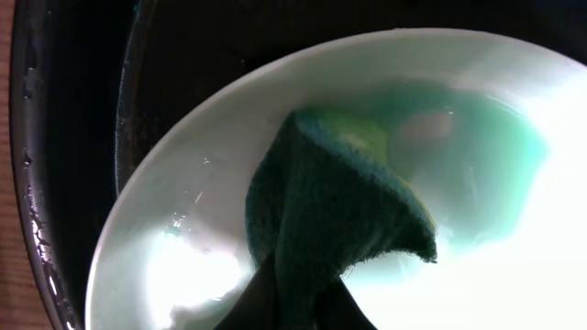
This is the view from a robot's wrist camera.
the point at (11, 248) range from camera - 10 centimeters
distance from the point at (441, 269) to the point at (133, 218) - 11 centimeters
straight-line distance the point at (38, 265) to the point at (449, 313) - 15 centimeters
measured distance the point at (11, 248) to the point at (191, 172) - 7 centimeters
